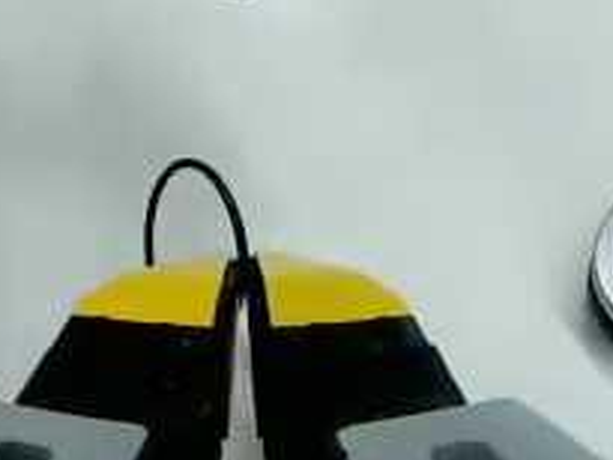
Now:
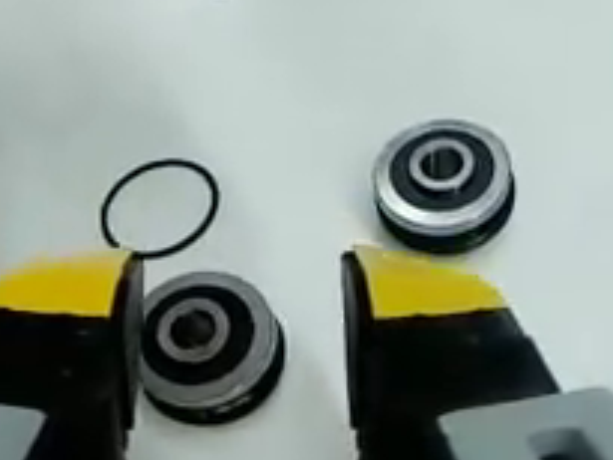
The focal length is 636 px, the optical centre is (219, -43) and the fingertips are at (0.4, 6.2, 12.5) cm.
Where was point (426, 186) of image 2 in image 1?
out of view
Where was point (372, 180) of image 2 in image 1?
[589, 261]
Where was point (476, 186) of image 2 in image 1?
out of view
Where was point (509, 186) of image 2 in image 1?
out of view
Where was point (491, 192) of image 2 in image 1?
out of view
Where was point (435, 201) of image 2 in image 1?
out of view
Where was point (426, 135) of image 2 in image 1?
out of view
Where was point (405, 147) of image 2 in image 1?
out of view
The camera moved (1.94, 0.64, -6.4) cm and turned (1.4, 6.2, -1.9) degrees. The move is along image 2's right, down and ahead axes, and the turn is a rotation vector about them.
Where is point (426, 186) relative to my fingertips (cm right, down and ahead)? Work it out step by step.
In image 1: out of view, so can't triangulate
Depth by eye ≈ 16.3 cm
Right of the camera ≈ 5.8 cm
Down from the camera ≈ 6.4 cm
Offset = (right, down, depth) - fingertips = (5.8, 6.4, 16.3) - (0.4, 6.2, 12.5) = (5.4, 0.2, 3.8) cm
If I closed now, would that point be between the fingertips? no
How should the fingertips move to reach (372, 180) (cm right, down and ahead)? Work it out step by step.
In image 1: (589, 261)
Lens distortion: too large to triangulate
Depth by eye ≈ 17.6 cm
Right of the camera ≈ 4.5 cm
Down from the camera ≈ 6.6 cm
Offset = (right, down, depth) - fingertips = (4.5, 6.6, 17.6) - (0.4, 6.2, 12.5) = (4.1, 0.4, 5.1) cm
If I closed now, would that point be between the fingertips? no
